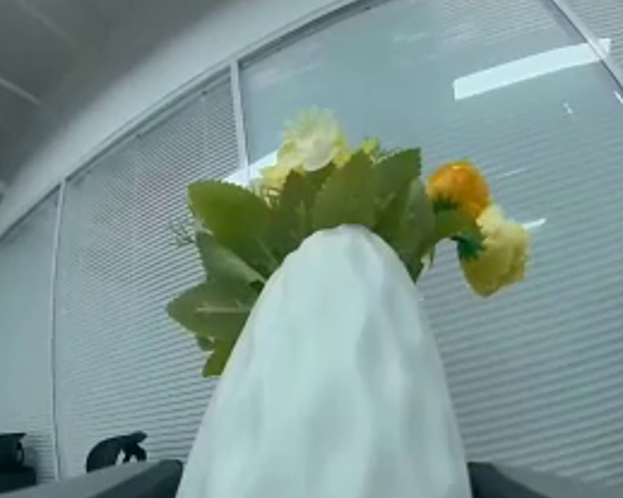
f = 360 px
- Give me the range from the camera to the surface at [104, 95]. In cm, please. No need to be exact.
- 177 centimetres.
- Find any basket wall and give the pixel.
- No basket wall in view.
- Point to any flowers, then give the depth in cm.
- [345, 205], 12 centimetres
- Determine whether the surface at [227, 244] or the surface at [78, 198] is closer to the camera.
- The surface at [227, 244].
